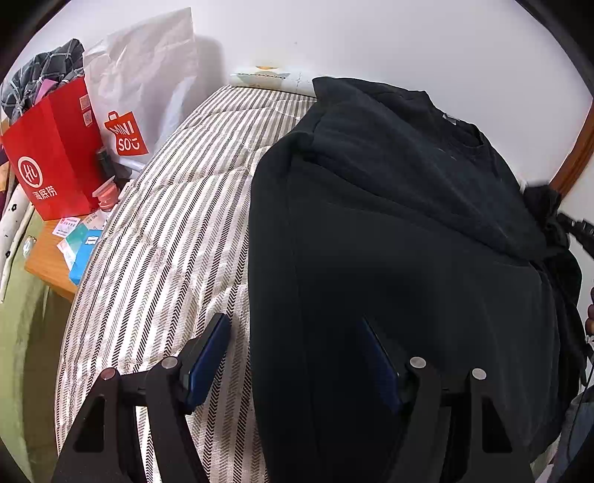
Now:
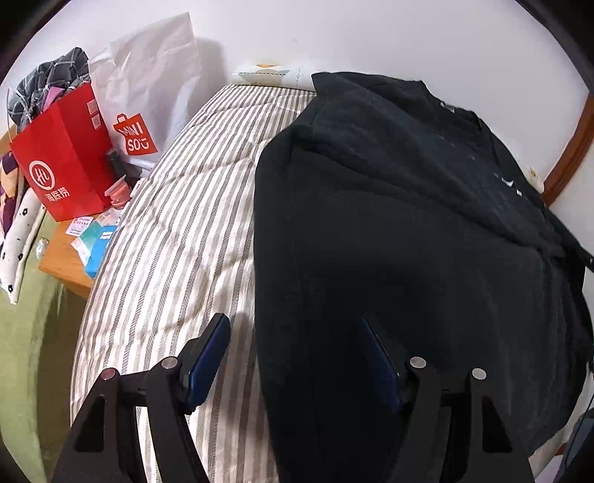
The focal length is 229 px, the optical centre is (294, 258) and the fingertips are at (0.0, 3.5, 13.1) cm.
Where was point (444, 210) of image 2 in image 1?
[443, 229]
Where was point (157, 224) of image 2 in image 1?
[143, 235]
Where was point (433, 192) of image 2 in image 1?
[433, 208]
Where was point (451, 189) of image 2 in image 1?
[451, 202]
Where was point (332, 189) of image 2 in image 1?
[331, 200]
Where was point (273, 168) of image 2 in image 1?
[270, 175]
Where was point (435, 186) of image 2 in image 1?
[435, 202]
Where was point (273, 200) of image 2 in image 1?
[270, 207]
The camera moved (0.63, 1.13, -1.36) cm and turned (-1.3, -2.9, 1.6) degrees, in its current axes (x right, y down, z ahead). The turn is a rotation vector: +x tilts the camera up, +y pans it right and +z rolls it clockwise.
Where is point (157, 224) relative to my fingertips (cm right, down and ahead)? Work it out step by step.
Match in image 1: (143, 235)
Lens distortion: too large to triangulate
Depth by eye ≈ 15.5 cm
Right of the camera ≈ -10.7 cm
Down from the camera ≈ -2.7 cm
From the fingertips = (right, down, depth) - fingertips = (-10.7, -2.7, 15.5) - (0.0, 3.5, 13.1) = (-10.7, -6.2, 2.4) cm
Is that point where the fingertips would close? no
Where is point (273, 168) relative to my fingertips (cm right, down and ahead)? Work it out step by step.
Match in image 1: (270, 175)
Lens distortion: small
Without the rotation = (270, 175) rotated by (1.3, 2.9, -1.6) degrees = (279, 170)
Disparity in x = 279 - 273 = 6 px, too small to triangulate
Depth by eye ≈ 15.9 cm
Right of the camera ≈ -1.6 cm
Down from the camera ≈ -6.7 cm
From the fingertips = (right, down, depth) - fingertips = (-1.6, -6.7, 15.9) - (0.0, 3.5, 13.1) = (-1.6, -10.2, 2.8) cm
Is that point where the fingertips would close? no
